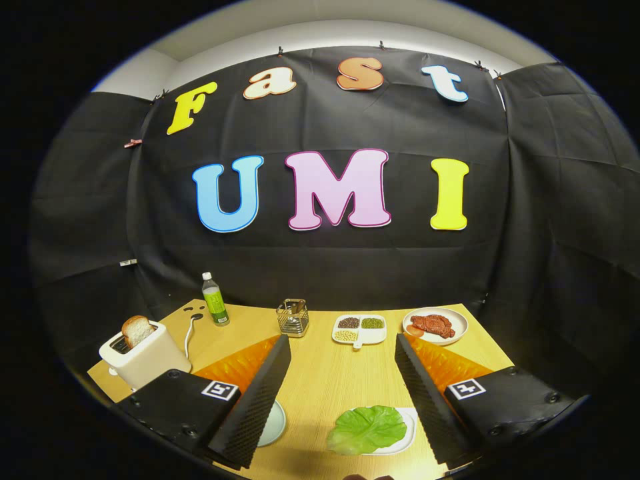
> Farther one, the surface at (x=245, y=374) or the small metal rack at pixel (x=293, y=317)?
small metal rack at pixel (x=293, y=317)
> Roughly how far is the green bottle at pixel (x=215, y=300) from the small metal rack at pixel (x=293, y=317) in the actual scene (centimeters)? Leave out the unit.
27.6
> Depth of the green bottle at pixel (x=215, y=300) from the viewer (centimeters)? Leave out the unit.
64.3
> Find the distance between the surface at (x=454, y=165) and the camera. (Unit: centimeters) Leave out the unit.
65.5
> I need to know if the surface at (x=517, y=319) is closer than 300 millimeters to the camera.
no
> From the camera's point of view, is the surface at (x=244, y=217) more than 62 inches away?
no
